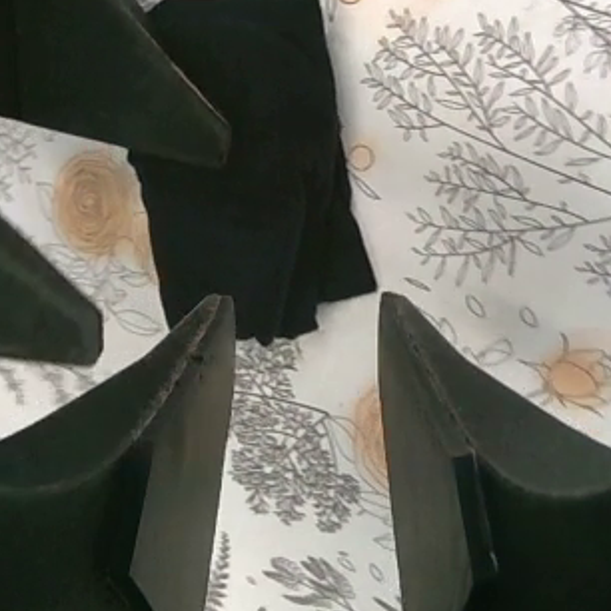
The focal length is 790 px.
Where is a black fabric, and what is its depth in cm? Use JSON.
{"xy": [260, 230], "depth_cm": 23.5}
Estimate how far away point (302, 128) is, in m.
0.228
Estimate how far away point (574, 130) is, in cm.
21.5
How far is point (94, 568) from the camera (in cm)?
5.7
